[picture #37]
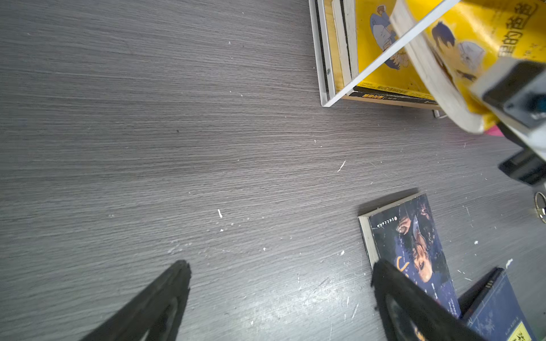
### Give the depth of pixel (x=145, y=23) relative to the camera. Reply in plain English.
Estimated at 0.229 meters.

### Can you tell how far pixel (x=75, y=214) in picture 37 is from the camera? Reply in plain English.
Around 0.177 meters.

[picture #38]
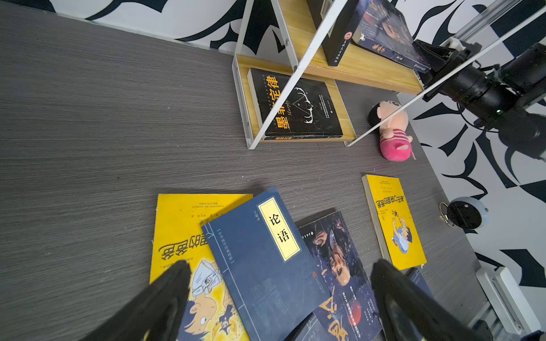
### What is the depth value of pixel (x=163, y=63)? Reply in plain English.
Approximately 0.373 meters.

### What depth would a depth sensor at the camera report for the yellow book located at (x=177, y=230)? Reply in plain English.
I'd estimate 0.266 meters.

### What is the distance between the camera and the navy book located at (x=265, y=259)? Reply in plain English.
0.294 meters or so.

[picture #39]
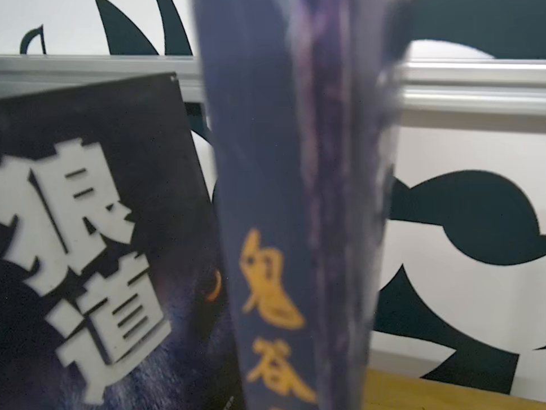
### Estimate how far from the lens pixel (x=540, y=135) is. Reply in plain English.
0.261 meters from the camera.

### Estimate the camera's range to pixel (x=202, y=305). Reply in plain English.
0.213 meters.

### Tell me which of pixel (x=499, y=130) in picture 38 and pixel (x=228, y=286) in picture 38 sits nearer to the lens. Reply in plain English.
Pixel (x=228, y=286) in picture 38.

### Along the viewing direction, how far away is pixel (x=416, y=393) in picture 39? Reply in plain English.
It's 0.258 meters away.

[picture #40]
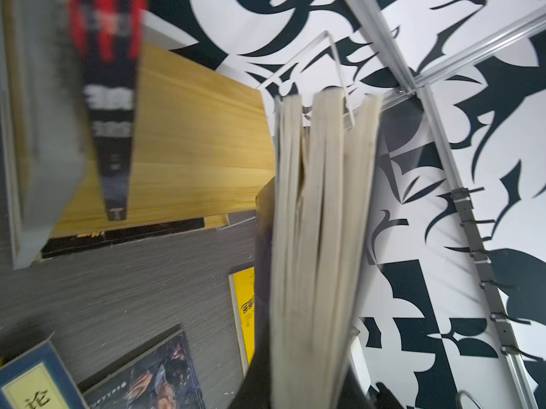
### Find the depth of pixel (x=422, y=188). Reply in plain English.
About 0.646 meters.

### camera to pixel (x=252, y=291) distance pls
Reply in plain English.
It's about 0.538 meters away.

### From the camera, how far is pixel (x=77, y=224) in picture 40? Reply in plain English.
Pixel (x=77, y=224) in picture 40 sits about 0.197 meters away.

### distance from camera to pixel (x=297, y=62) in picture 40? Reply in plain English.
I'd say 0.483 meters.

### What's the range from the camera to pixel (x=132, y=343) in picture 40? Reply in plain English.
Close to 0.380 meters.

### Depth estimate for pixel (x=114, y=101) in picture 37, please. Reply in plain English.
Maybe 0.204 meters.

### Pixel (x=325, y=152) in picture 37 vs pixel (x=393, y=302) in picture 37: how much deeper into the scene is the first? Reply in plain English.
0.208 meters behind.

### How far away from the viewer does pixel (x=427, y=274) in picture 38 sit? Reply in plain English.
0.479 meters, roughly.

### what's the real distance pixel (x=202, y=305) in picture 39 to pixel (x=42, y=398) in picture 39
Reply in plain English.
approx 0.082 meters

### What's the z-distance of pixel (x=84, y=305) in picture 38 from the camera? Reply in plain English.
I'd say 0.216 meters.

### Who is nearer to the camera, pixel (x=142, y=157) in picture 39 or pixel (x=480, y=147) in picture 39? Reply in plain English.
pixel (x=142, y=157) in picture 39

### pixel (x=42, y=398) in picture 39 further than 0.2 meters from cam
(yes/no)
No

